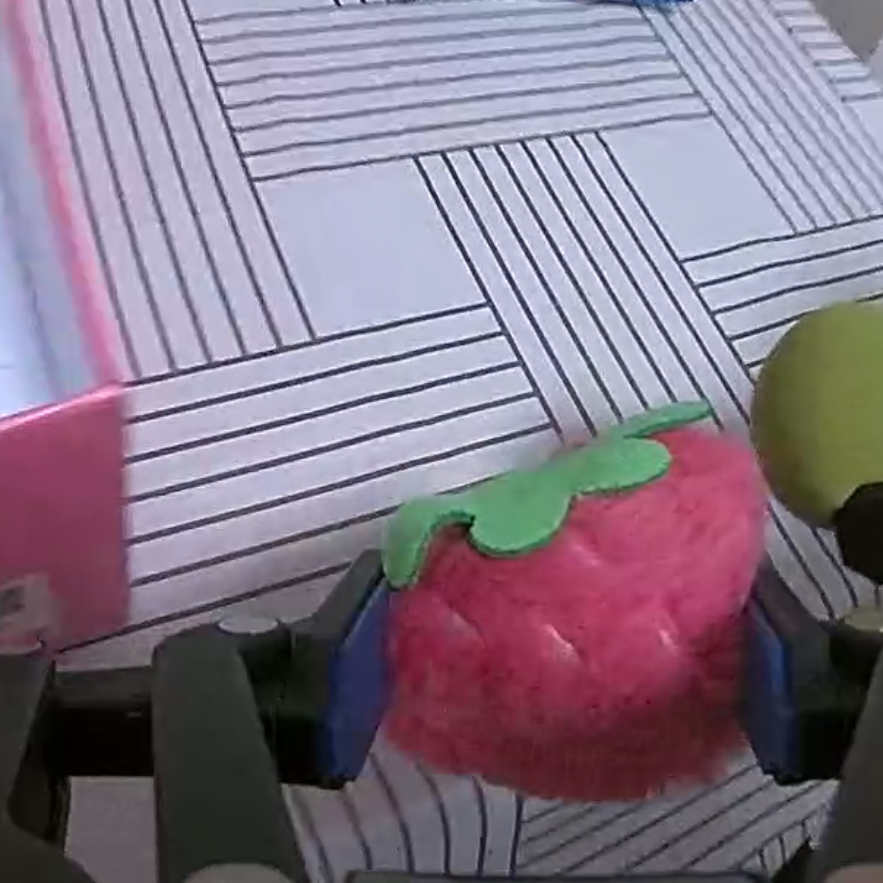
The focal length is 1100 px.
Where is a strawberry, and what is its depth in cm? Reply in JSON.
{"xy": [575, 613], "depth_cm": 13.7}
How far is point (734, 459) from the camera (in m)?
0.157
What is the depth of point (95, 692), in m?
0.093
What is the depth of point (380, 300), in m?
0.315
